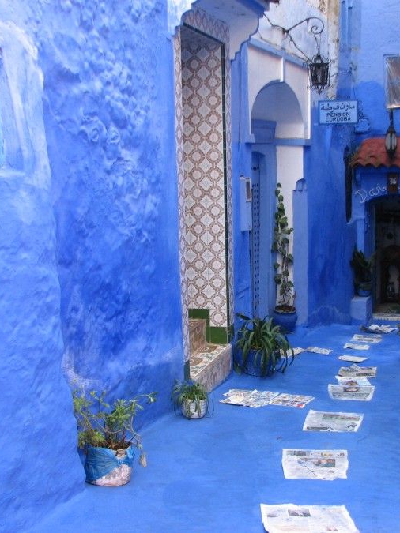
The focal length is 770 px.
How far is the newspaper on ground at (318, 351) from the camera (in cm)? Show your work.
Edge pixels: (306, 348), (331, 352)
Real size ≈ 36.5 cm
Size in the image = √((331 − 306)² + (352 − 348)²) = 25 px
Distance from the camera = focal length × real size / size in the image = 770 × 36.5 / 25 = 1124.2 cm
